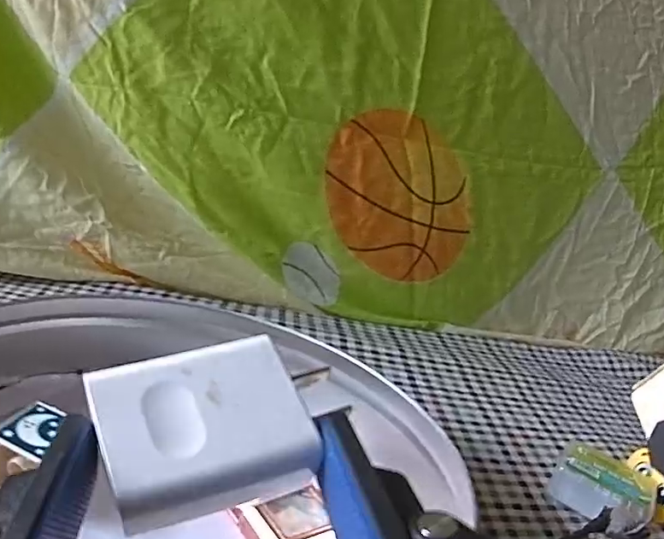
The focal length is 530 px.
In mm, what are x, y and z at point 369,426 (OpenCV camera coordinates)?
(22, 83, 272)

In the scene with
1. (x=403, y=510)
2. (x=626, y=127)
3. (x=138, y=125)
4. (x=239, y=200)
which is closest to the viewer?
(x=403, y=510)

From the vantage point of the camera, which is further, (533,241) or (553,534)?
(533,241)

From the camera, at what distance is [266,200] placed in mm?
467

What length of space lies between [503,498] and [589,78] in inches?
16.43

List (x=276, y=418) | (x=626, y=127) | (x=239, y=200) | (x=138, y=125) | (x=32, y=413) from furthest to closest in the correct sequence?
(x=626, y=127), (x=239, y=200), (x=138, y=125), (x=32, y=413), (x=276, y=418)

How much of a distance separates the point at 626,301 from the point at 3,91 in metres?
0.712

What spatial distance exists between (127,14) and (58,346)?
28.6 cm

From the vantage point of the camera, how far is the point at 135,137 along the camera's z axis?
0.429 meters

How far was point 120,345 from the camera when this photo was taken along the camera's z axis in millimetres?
297

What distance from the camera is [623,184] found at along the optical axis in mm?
522

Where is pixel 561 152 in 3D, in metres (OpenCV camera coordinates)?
(0.243, -0.119, 0.498)

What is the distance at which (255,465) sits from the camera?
10.3 cm

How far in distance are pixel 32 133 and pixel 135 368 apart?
0.402 m

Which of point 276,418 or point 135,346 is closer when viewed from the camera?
point 276,418

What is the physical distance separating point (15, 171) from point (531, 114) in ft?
1.638

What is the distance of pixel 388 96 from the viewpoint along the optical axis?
44.6cm

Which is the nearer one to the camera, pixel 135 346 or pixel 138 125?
pixel 135 346

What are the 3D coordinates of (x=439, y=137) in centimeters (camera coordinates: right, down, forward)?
(10.3, -12.0, 46.8)

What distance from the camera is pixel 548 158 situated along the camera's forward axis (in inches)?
19.54

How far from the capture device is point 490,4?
43.8 centimetres

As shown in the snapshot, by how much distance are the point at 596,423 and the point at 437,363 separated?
0.164 m

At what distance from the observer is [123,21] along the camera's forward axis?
38.3 centimetres
